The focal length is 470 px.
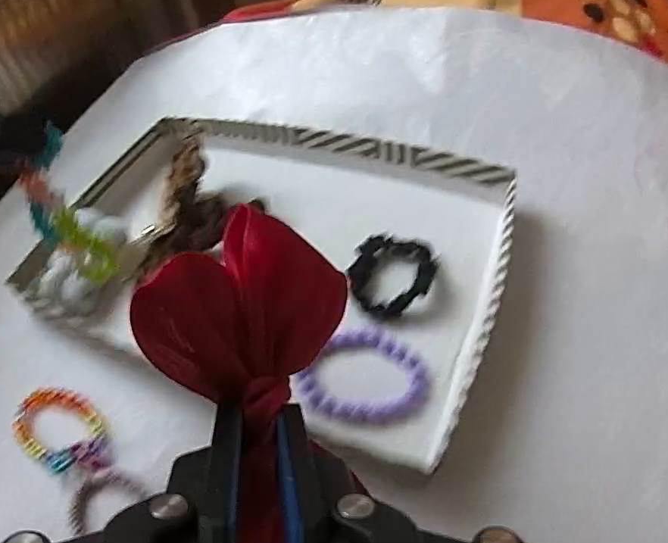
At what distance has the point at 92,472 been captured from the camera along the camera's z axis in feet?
0.74

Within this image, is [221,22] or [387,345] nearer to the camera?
[387,345]

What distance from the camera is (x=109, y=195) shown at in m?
0.37

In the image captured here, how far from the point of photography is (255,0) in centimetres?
79.3

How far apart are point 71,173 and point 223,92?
188mm

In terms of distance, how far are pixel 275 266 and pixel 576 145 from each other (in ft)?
1.12

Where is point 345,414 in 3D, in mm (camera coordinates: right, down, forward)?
(8, 76, 241)

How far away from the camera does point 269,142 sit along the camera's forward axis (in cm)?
39.2

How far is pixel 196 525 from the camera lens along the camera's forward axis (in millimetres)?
70

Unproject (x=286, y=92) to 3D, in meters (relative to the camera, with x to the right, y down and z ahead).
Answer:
(-0.042, -0.177, 0.433)

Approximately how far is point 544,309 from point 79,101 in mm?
687

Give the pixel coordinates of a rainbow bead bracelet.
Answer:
[57, 431]

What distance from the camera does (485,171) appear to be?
32.6 centimetres

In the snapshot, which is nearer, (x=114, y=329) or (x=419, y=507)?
(x=419, y=507)

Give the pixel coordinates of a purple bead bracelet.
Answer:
(367, 378)

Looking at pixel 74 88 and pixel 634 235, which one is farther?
pixel 74 88

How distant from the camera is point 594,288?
288 mm

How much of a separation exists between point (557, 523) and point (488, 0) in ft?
1.53

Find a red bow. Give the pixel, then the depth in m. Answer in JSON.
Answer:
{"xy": [242, 302], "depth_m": 0.122}

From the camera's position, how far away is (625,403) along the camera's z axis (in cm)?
23.3
